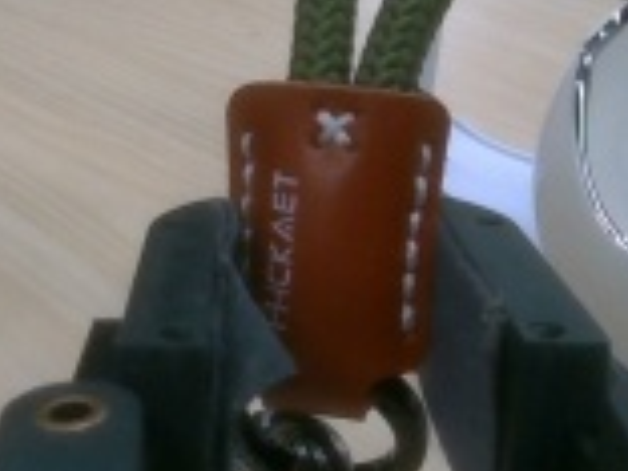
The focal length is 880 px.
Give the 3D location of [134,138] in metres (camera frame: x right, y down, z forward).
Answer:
(-0.074, -0.040, 0.354)

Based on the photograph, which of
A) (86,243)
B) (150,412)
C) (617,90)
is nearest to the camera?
(150,412)

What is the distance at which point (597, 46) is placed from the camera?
0.754 feet

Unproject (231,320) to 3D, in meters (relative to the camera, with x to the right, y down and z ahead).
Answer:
(-0.008, 0.008, 0.081)

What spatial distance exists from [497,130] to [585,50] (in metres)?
0.155

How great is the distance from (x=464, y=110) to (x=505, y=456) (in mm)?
333

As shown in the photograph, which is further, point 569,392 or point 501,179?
point 501,179

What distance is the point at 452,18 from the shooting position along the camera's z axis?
48.3cm

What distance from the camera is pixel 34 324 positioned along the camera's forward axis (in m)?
0.260

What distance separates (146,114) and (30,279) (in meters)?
0.115

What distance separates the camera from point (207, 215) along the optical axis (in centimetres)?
9.0

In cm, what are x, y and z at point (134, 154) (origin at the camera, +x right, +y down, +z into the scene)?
(-7.1, -3.2, 34.3)

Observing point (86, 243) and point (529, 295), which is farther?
point (86, 243)

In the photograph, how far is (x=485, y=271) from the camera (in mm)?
81

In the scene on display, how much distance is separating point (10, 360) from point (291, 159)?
0.191 metres

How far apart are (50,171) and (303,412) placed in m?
0.261

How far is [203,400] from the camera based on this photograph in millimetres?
69

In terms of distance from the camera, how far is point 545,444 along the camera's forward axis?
0.073 metres

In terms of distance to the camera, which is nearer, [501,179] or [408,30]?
[408,30]

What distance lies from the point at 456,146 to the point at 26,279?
16.5 centimetres

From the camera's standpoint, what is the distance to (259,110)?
8.2 centimetres

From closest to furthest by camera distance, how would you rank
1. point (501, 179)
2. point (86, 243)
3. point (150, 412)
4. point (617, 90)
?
1. point (150, 412)
2. point (617, 90)
3. point (86, 243)
4. point (501, 179)

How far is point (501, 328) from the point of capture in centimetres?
7.3
